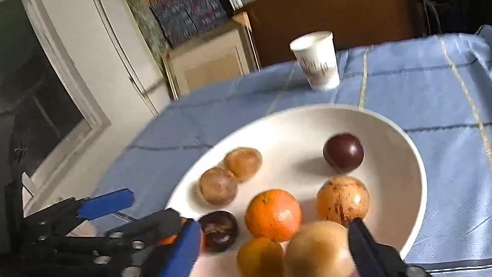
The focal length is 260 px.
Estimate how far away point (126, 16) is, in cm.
122.8
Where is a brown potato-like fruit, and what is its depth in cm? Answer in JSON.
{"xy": [244, 160], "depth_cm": 27.8}
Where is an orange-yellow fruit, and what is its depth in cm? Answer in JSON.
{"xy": [272, 216], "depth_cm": 19.4}
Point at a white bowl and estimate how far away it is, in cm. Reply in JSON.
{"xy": [291, 138], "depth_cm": 31.7}
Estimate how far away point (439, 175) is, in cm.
20.7
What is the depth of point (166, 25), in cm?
144.0
